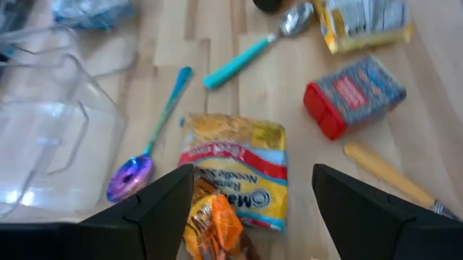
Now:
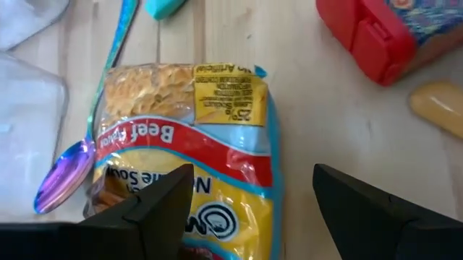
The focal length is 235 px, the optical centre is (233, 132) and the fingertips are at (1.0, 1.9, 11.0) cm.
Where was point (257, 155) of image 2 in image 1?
[282, 165]
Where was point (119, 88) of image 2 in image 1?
[204, 125]
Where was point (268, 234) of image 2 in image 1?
[285, 204]
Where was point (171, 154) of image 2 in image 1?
[237, 162]
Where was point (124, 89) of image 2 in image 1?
[207, 126]
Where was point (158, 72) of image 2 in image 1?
[232, 120]
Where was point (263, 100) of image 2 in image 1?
[285, 140]
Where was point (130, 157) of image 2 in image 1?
[212, 162]
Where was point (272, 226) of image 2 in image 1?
[287, 200]
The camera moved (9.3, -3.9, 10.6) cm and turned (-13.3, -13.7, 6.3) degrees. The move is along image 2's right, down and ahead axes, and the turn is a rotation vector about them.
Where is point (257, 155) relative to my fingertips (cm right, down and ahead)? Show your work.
Match in image 1: (282, 165)
Lens distortion: small
Corrected for the turn = (282, 165) rotated by (13.3, 13.7, -6.3) degrees = (345, 101)
Parallax in x = 345 - 257 = 88 px
Pixels from centre = 345 - 233 = 112 px
Depth = (focal length * move right - pixels from centre * move ahead) / parallax = (235 * 9.3 - 112 * 10.6) / 88 = (2185.5 - 1187.2) / 88 = 998.3 / 88 = 11.3 cm
Right of the camera = (x - centre x) * depth / focal length = (257 - 233) * 11.3 / 235 = 1.2 cm
Down from the camera = (y - centre y) * depth / focal length = (155 - 132) * 11.3 / 235 = 1.1 cm
From the fingertips = (right, down, depth) - fingertips = (1.2, 1.1, 11.3) - (1.0, 1.9, 11.0) = (0.2, -0.8, 0.3) cm
Between the fingers? maybe
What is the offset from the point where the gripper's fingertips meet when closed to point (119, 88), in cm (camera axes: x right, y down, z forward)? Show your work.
Match in image 1: (204, 125)
Lens distortion: small
Corrected for the turn = (204, 125) rotated by (13.3, 13.7, -6.3) degrees = (257, 69)
Parallax in x = 257 - 119 = 138 px
Pixels from centre = 257 - 233 = 24 px
Depth = (focal length * move right - pixels from centre * move ahead) / parallax = (235 * 9.3 - 24 * 10.6) / 138 = (2185.5 - 254.4) / 138 = 1931.1 / 138 = 14.0 cm
Right of the camera = (x - centre x) * depth / focal length = (119 - 233) * 14.0 / 235 = -6.8 cm
Down from the camera = (y - centre y) * depth / focal length = (88 - 132) * 14.0 / 235 = -2.6 cm
From the fingertips = (right, down, depth) - fingertips = (-6.8, -2.6, 14.0) - (1.0, 1.9, 11.0) = (-7.8, -4.5, 3.0) cm
Between the fingers? no
